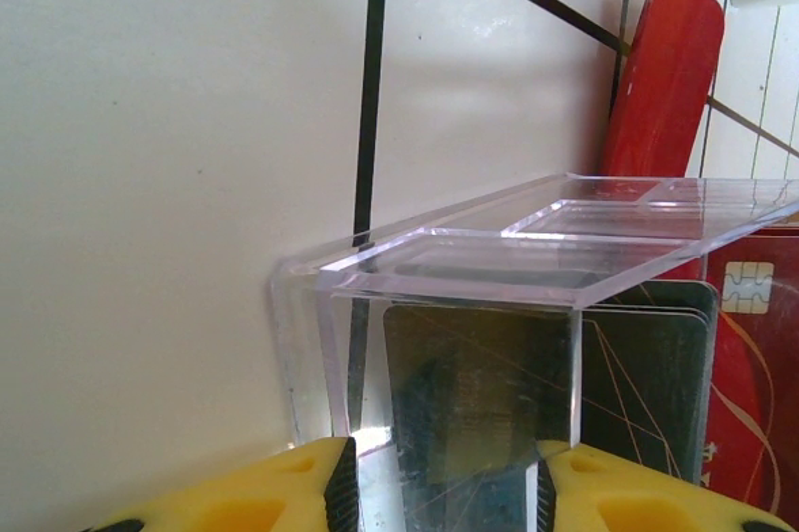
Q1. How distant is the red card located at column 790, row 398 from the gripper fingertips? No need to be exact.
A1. 73 mm in a straight line.

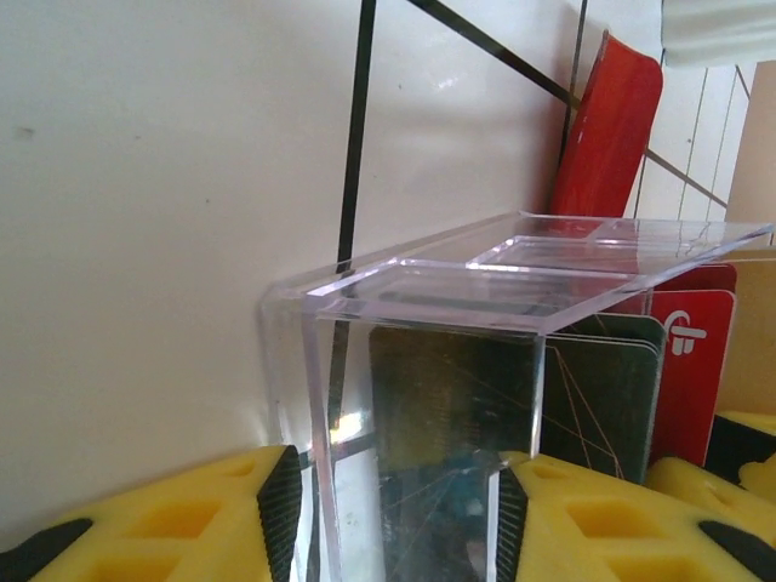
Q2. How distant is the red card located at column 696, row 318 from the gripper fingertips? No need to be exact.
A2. 72 mm in a straight line.

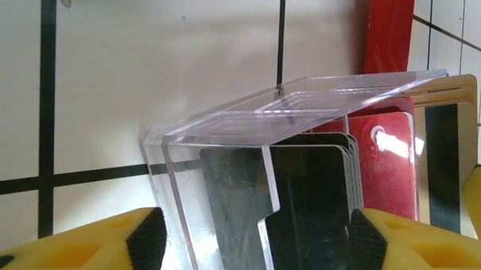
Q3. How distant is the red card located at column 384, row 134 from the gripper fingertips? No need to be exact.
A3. 60 mm in a straight line.

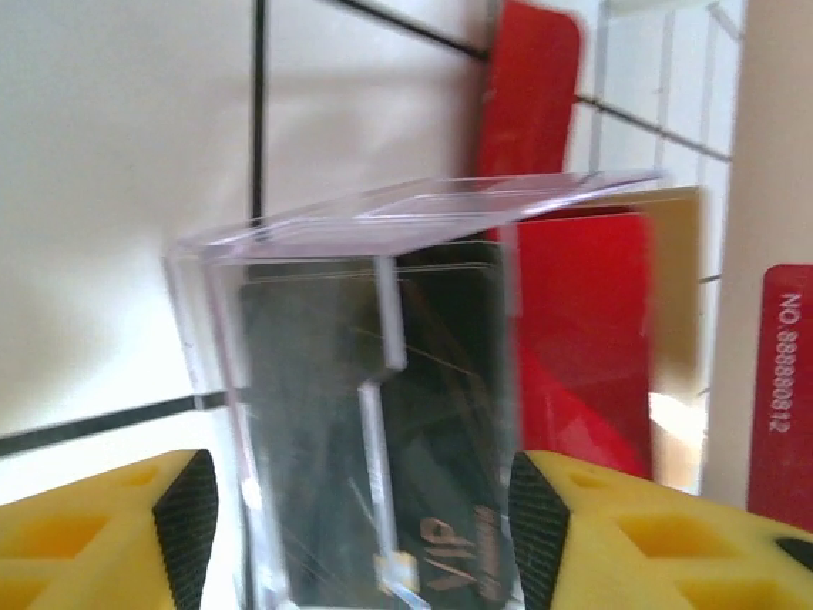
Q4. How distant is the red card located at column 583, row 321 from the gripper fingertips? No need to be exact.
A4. 72 mm in a straight line.

